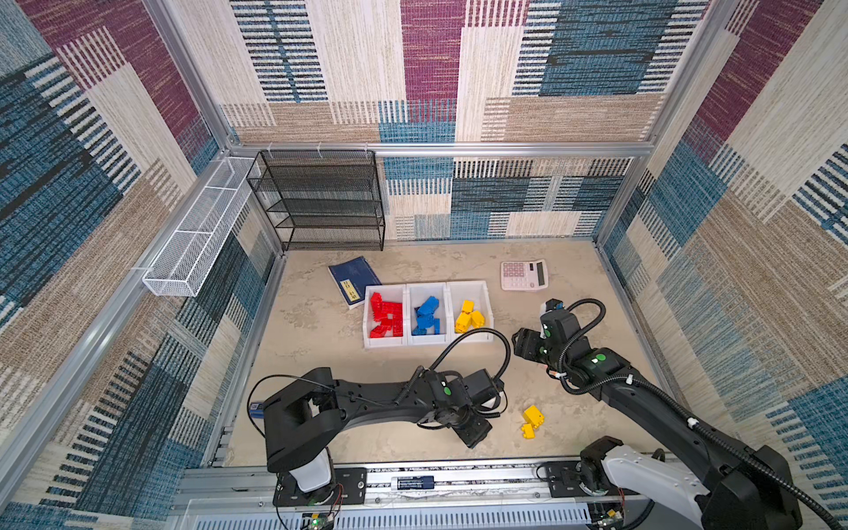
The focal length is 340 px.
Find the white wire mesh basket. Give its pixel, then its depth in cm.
(179, 269), 71.0 cm
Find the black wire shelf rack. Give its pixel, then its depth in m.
(315, 199), 1.114 m
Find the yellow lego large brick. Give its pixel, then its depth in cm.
(535, 418), 81.5 cm
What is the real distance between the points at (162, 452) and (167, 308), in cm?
30.6
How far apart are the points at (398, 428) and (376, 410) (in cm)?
39.2
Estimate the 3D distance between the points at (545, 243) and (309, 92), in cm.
89.4
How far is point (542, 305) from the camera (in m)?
0.790
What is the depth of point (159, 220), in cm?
72.0
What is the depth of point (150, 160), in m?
0.695
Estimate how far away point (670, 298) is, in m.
0.921
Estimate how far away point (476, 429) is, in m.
0.702
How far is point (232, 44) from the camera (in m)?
0.761
